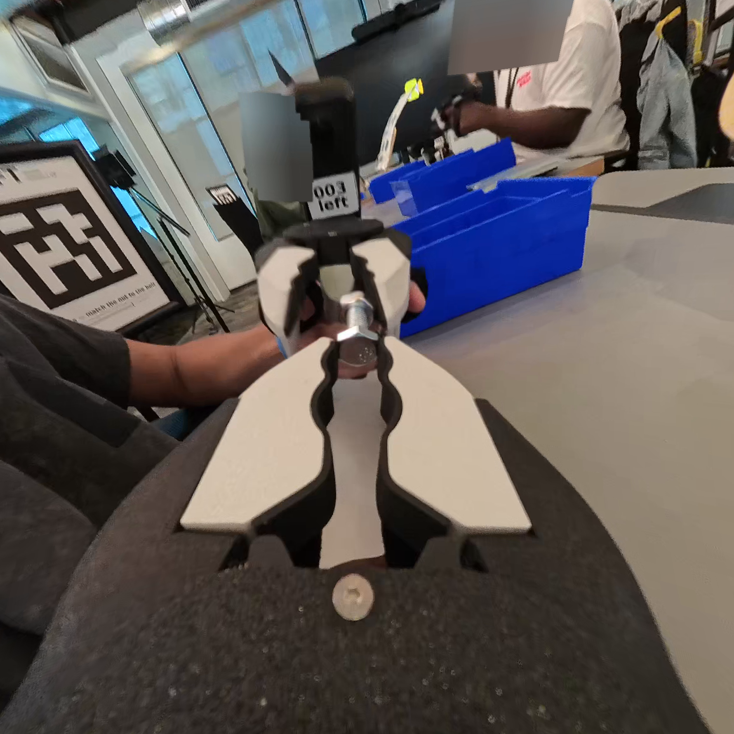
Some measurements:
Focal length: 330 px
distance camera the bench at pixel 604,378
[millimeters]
~268 mm
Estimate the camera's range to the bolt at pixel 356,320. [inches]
~5.6 in
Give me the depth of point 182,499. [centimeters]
~6.6 cm
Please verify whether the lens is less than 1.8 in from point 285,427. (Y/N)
N
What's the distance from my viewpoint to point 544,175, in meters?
~0.818 m
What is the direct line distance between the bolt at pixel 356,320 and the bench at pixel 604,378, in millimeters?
~231 mm
